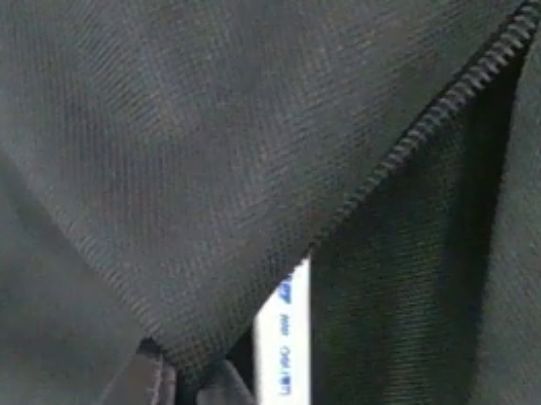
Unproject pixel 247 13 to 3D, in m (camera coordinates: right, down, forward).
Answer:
(-0.004, -0.029, 0.138)

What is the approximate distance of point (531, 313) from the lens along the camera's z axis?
5.59 inches

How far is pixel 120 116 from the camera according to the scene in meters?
0.144

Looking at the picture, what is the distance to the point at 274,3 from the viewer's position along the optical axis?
0.448 ft

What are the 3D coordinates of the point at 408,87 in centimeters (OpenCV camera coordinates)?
(1.9, -1.6, 13.0)

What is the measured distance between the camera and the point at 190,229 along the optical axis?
0.131 meters

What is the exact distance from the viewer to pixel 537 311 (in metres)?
0.142

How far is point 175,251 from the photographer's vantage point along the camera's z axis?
13.1cm

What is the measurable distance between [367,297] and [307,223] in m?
0.029

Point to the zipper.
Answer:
(457, 101)

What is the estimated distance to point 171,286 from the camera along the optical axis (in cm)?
12.9

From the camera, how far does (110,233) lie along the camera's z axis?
138mm

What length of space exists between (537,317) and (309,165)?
0.045 m

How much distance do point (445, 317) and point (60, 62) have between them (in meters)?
0.078

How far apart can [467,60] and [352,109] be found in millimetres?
19
